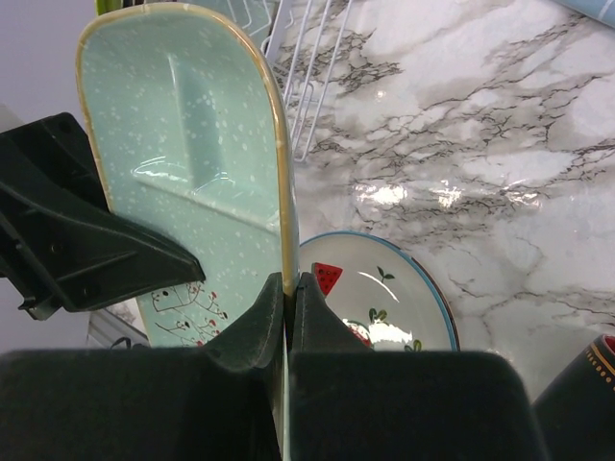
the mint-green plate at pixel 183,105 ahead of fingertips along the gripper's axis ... 61 mm.
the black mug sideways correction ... Right 141 mm.
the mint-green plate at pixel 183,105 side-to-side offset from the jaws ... Left 47 mm.
